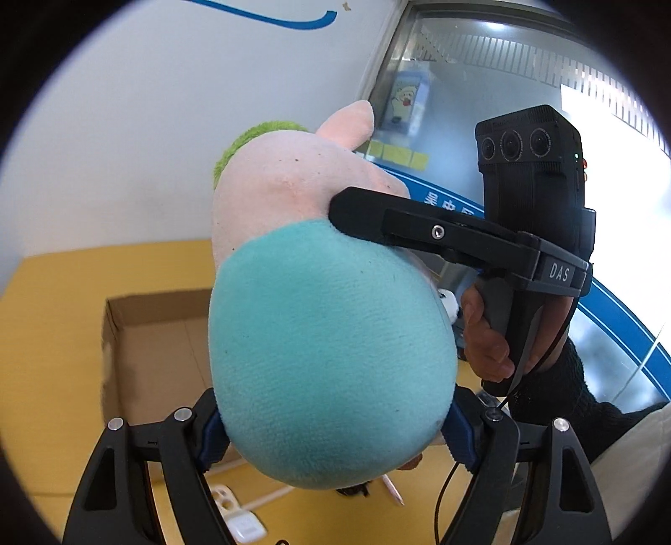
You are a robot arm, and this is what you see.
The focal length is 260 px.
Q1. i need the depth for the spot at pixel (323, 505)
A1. 27.8 cm

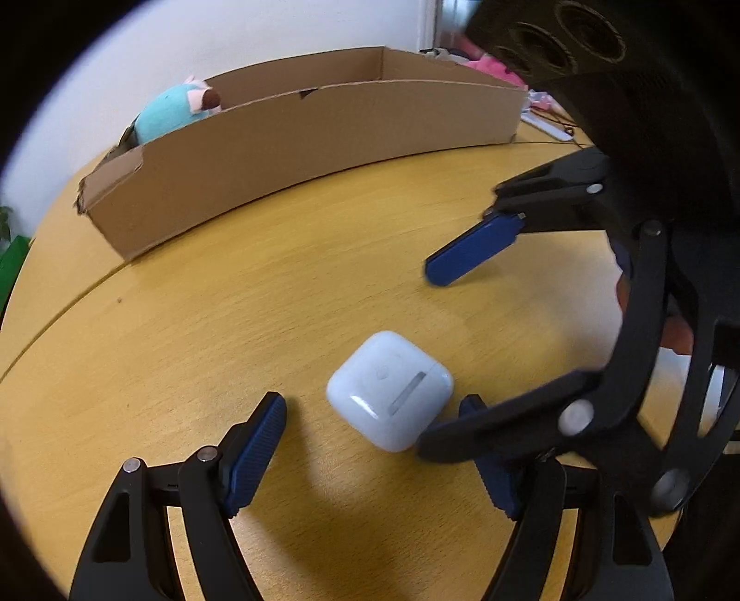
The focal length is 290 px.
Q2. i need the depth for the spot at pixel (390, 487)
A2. 10.2 cm

